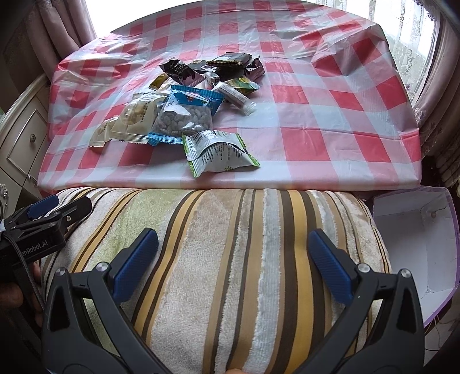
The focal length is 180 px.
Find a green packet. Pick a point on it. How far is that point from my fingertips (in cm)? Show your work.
Where the fingertips would meet: pixel (234, 227), depth ≈ 12.9 cm
Green packet: pixel (216, 151), depth ≈ 17.2 cm
Forward = object depth − fingertip depth = 17.2 − 12.9 = 4.3 cm
Right of the fingertips ≈ -1.7 cm
Down from the fingertips ≈ -6.3 cm
Total distance = √(forward² + right² + down²) = √(4.3² + (-1.7)² + (-6.3)²) = 7.8 cm
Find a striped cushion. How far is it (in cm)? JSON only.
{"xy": [232, 291], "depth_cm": 7.9}
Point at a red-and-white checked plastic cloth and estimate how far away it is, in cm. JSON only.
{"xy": [333, 122], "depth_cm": 22.0}
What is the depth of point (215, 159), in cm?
17.3
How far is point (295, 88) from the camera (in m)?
0.267
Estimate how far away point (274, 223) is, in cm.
11.4
